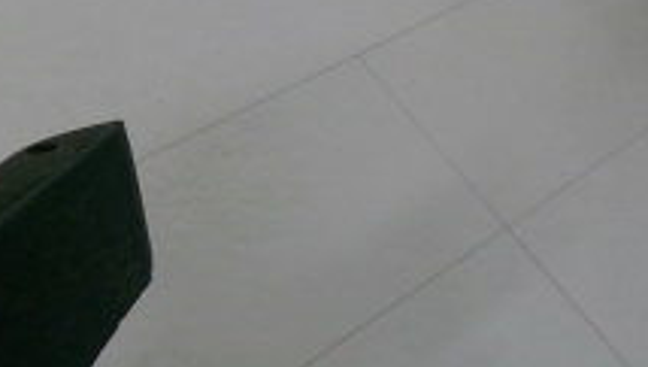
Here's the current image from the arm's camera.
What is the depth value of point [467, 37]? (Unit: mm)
Somewhere near 269 millimetres.
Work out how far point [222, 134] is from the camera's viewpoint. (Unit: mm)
Somewhere near 244 millimetres.
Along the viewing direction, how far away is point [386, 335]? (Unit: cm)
20.5 centimetres.
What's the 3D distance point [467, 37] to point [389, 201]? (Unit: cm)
Somewhere around 8.6 centimetres.
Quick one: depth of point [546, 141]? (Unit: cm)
It's roughly 24.3 centimetres from the lens.
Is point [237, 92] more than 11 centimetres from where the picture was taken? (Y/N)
Y.
